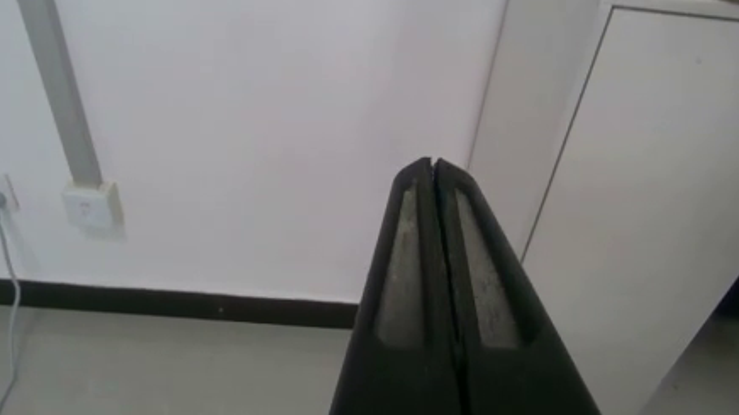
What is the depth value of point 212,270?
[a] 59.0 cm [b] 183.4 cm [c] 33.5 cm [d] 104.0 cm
[d] 104.0 cm
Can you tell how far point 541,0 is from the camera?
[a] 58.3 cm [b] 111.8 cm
[a] 58.3 cm
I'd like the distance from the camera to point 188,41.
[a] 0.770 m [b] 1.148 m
[a] 0.770 m
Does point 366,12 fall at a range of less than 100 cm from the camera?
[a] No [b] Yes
[b] Yes
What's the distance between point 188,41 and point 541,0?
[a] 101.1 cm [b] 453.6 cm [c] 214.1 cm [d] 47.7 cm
[d] 47.7 cm
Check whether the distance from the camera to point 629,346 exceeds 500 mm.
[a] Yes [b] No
[a] Yes
